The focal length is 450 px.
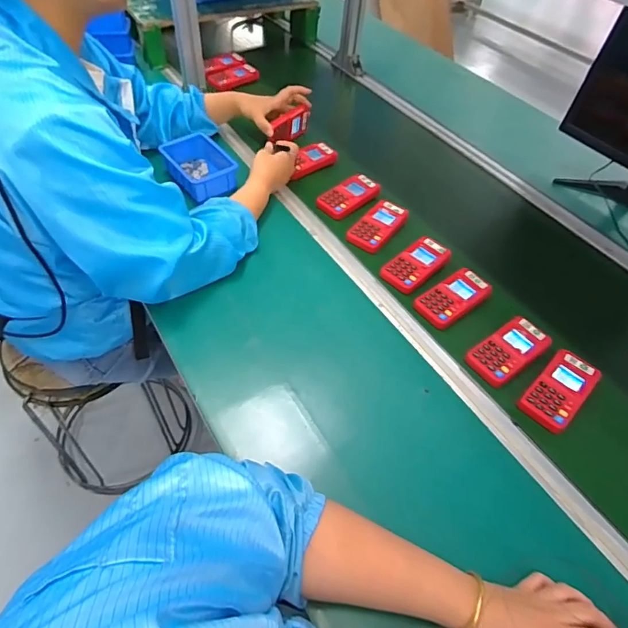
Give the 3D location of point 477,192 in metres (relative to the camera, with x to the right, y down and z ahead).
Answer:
(0.460, -0.341, 1.277)

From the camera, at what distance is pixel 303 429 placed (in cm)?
57.8

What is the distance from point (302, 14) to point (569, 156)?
1.258 m

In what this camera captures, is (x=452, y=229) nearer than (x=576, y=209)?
No

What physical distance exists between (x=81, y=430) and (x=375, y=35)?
2.273 m

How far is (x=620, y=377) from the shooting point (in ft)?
3.284

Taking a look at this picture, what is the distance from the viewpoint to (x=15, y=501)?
3.870 feet

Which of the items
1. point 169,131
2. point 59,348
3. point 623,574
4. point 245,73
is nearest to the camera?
point 623,574

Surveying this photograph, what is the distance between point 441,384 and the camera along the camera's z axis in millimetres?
619

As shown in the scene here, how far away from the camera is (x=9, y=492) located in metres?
1.189

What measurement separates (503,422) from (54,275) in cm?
65.2

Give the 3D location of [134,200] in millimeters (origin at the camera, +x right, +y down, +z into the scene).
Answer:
(-227, -144, 576)

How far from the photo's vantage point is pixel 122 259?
1.963 ft

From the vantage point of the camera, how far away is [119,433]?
128.0 centimetres

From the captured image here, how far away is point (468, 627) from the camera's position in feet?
1.326

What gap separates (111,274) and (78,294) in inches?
5.62

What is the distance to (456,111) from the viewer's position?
234.7 centimetres

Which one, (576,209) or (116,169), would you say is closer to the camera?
(116,169)

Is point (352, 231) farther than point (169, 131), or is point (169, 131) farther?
point (169, 131)

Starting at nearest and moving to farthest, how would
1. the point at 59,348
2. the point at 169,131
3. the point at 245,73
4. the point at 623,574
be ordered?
1. the point at 623,574
2. the point at 59,348
3. the point at 169,131
4. the point at 245,73

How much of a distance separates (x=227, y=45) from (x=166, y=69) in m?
0.243

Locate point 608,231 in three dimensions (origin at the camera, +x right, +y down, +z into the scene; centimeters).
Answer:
(59.1, -16.7, 91.4)

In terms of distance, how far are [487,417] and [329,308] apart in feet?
0.902
